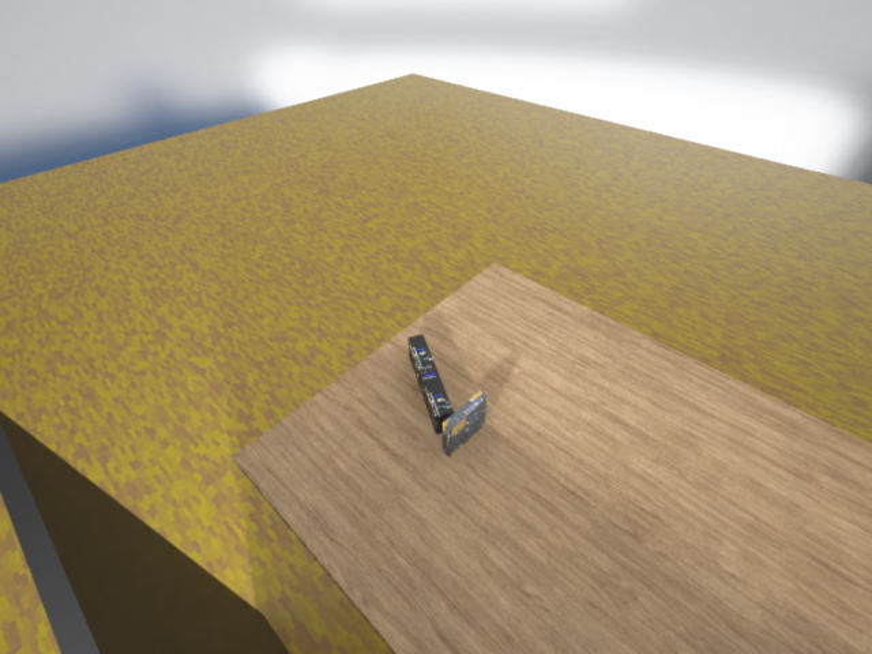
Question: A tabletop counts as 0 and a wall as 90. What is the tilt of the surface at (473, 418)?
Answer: 88°

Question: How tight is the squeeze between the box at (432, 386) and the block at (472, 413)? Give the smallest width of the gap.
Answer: 1.6 cm

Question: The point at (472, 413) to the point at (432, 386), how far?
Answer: 11.6 cm

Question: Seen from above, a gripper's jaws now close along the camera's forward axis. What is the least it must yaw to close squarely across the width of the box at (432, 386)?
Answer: 73°

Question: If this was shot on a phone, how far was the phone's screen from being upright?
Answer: 44°

